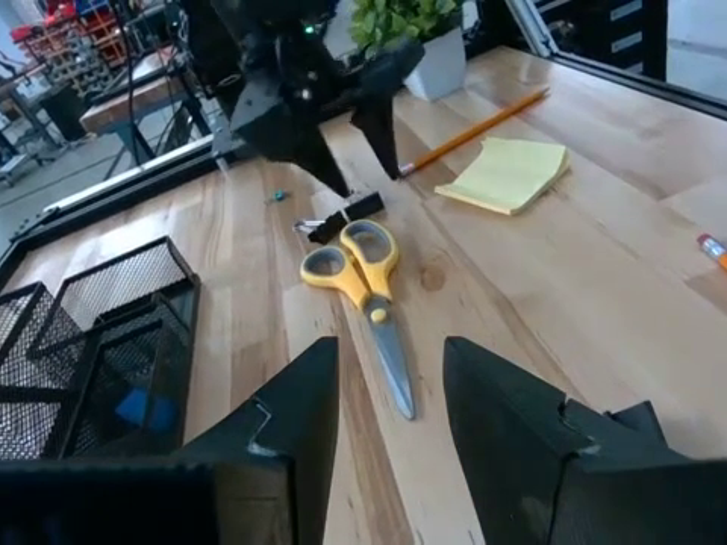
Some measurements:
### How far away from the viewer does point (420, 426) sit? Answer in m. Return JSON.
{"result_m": 0.253}

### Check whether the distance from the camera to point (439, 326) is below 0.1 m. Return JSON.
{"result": false}

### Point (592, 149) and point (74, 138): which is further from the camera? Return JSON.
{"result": "point (74, 138)"}

